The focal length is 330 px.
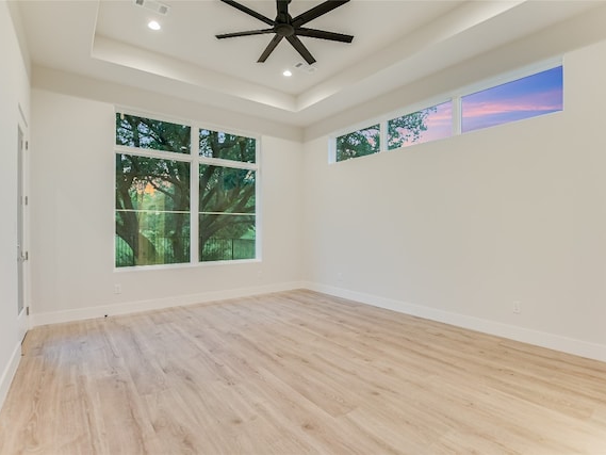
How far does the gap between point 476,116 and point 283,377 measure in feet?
12.1

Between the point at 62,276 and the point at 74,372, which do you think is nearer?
the point at 74,372

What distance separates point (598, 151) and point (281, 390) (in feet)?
11.6

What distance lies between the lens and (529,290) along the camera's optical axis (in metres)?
3.42

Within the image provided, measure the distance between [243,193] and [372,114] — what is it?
2.63m

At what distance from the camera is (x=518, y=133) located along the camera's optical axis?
352cm

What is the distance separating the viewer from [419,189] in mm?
4521

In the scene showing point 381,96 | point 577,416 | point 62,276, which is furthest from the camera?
point 381,96

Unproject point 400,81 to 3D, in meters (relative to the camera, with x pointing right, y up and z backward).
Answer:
(1.37, 2.04, -4.53)

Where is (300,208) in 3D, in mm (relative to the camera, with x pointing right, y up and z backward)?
(-39, 391, -6627)

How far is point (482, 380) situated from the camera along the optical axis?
2560 millimetres

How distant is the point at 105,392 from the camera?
7.94 ft

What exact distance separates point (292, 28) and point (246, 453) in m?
3.60

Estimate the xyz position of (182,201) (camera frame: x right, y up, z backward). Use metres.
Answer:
(-1.94, 0.41, -5.30)

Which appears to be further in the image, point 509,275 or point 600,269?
point 509,275

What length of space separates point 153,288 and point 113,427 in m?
3.15

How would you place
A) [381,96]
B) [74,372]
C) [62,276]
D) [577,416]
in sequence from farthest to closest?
1. [381,96]
2. [62,276]
3. [74,372]
4. [577,416]

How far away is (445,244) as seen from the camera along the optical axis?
4.20 meters

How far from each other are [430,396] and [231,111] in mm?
5141

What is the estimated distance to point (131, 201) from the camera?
190 inches

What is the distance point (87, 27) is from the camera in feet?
11.0

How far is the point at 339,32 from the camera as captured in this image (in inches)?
154
